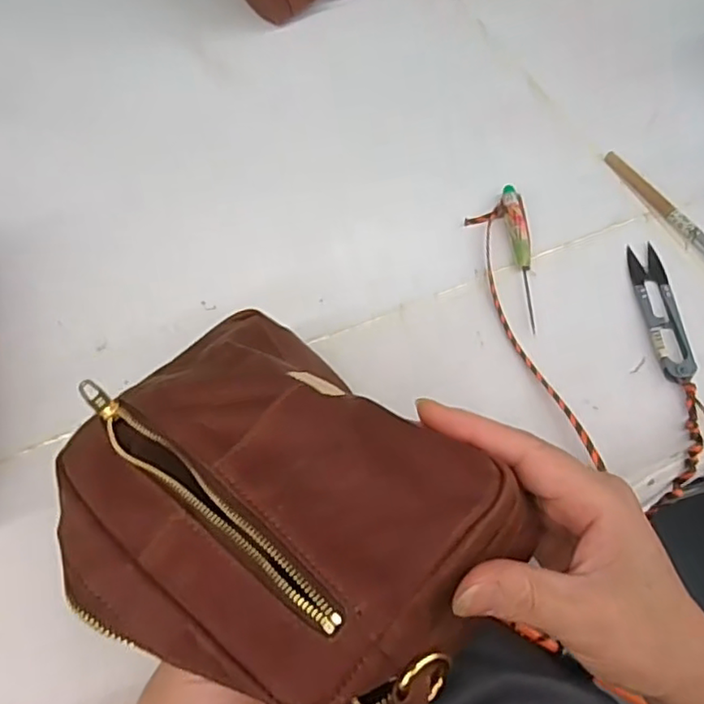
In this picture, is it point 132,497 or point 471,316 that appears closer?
point 132,497

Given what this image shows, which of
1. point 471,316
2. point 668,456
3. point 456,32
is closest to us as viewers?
point 668,456

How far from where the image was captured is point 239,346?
0.29 meters

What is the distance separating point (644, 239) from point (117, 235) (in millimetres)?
362

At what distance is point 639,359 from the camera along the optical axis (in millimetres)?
348

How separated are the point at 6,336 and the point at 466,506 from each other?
1.022ft

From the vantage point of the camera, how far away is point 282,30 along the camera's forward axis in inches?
22.03

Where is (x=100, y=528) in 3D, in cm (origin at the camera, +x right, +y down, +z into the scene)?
(-9.6, 6.8, 25.8)

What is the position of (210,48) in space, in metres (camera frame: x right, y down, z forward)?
(-0.125, -0.275, 0.559)

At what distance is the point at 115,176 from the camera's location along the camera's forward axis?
47.6cm

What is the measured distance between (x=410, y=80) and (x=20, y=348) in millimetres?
352

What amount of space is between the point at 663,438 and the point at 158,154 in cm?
41.3

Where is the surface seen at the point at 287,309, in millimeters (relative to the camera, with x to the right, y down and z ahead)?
(-38, -27, 392)

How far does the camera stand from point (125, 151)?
19.41 inches

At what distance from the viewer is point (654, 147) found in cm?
44.2

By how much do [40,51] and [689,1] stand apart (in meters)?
0.61

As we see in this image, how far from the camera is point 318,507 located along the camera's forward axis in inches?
9.16

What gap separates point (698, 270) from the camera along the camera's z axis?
1.213 feet

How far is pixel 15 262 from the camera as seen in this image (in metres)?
0.43

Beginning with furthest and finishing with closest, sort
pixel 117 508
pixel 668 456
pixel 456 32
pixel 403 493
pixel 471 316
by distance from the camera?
1. pixel 456 32
2. pixel 471 316
3. pixel 668 456
4. pixel 117 508
5. pixel 403 493

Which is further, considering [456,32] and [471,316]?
[456,32]

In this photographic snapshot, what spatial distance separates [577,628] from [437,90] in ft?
1.38
